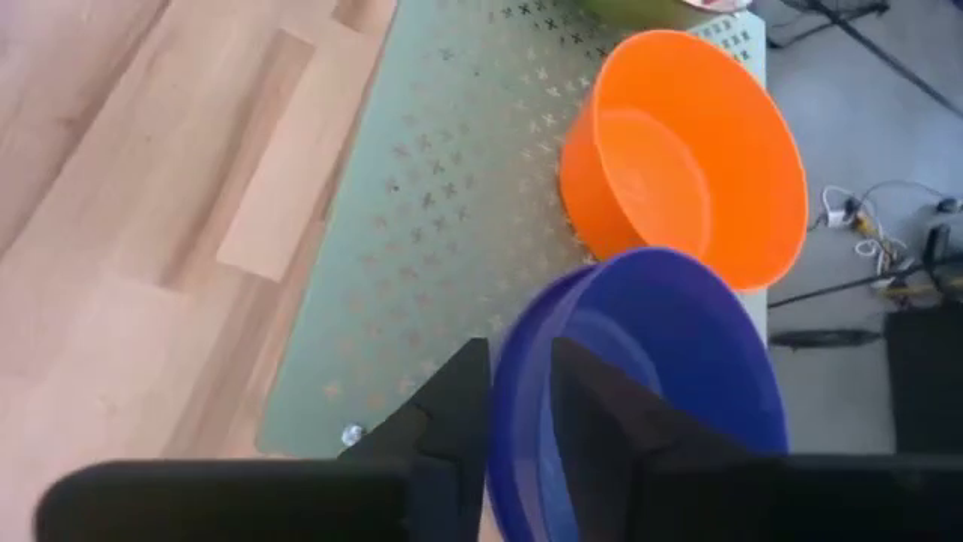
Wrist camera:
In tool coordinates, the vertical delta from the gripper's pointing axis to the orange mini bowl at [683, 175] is 0.017 metres up.
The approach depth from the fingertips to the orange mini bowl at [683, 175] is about 0.154 metres.
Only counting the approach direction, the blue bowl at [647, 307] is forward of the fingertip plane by 0.058 metres.
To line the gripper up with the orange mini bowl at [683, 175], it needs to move 0.094 metres right.
